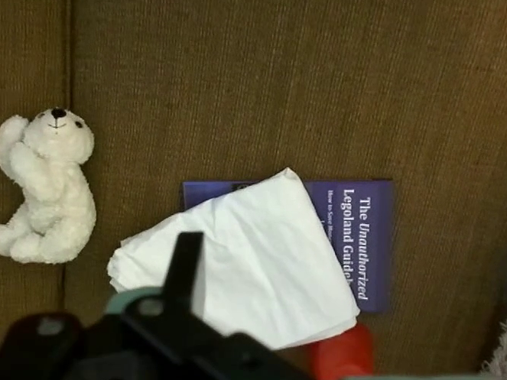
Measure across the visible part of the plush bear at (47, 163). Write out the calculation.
Actual size ≈ 17.3 cm
Opposite edges: (35, 263), (54, 107)
Apparent size = √((54 − 35)² + (263 − 107)²) = 157 px
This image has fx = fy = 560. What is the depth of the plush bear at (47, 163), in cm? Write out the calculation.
Depth = focal length × actual size ÷ apparent size = 560 × 17.3 ÷ 157 = 61.7 cm
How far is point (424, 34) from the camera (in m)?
0.56
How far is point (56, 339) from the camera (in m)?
0.10
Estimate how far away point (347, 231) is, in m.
0.62
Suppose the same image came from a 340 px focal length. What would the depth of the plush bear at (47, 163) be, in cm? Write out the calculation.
Depth = focal length × actual size ÷ apparent size = 340 × 17.3 ÷ 157 = 37.5 cm
